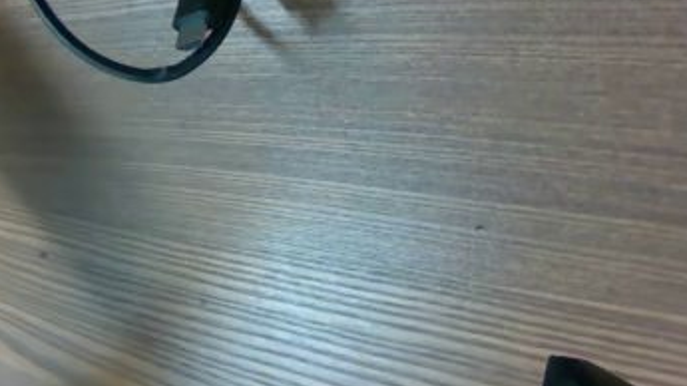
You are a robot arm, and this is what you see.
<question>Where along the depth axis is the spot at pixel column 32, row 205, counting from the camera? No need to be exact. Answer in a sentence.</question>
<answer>The spot at pixel column 32, row 205 has a depth from the camera of 0.39 m.</answer>
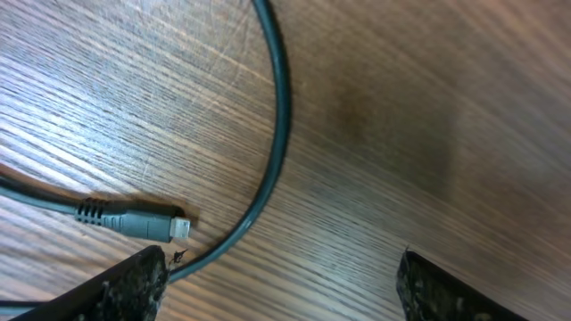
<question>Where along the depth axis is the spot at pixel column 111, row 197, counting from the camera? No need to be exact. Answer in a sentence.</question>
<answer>The spot at pixel column 111, row 197 has a depth from the camera of 0.12 m.</answer>
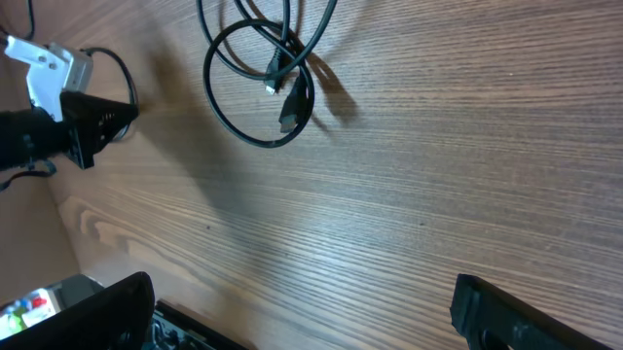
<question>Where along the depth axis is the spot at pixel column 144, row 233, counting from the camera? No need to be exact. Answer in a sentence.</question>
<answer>The spot at pixel column 144, row 233 has a depth from the camera of 0.55 m.</answer>
